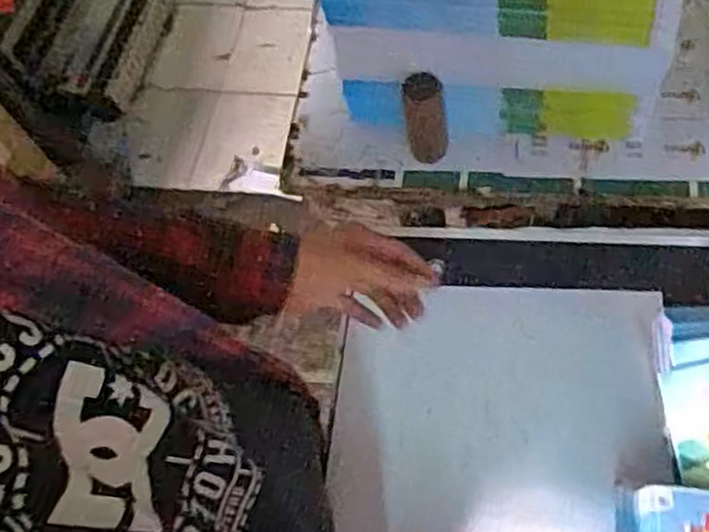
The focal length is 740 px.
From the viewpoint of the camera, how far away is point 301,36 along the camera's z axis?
2.114 metres

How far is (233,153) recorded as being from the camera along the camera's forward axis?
1.959 metres

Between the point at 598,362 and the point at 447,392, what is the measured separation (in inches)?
5.98

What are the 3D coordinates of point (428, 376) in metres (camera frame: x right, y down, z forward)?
(0.075, 0.108, 0.729)

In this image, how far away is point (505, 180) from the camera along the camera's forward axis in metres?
0.784

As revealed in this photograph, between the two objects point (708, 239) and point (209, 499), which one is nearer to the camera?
point (209, 499)

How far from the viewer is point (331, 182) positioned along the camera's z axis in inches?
32.50

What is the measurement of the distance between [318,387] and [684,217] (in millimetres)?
424

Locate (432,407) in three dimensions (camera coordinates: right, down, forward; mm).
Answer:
(77, 135, 715)

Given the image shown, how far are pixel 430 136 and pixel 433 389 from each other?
0.271 metres

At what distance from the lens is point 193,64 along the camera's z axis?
2153mm

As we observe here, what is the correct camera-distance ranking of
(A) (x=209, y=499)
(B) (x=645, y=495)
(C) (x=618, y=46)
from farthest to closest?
(C) (x=618, y=46), (B) (x=645, y=495), (A) (x=209, y=499)

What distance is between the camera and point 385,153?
821mm

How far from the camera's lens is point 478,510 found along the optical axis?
2.208 ft

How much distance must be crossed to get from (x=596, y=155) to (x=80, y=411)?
0.602m

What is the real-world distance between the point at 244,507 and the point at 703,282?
0.545 metres

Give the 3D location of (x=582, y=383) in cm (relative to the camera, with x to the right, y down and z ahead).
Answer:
(22.3, 11.5, 70.4)

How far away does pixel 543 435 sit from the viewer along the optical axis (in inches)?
27.11

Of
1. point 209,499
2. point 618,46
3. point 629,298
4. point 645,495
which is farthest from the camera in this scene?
point 629,298

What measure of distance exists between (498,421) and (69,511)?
453 millimetres

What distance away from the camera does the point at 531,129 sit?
0.777m

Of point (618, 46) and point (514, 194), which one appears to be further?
point (514, 194)

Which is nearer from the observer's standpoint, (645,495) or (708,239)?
(645,495)
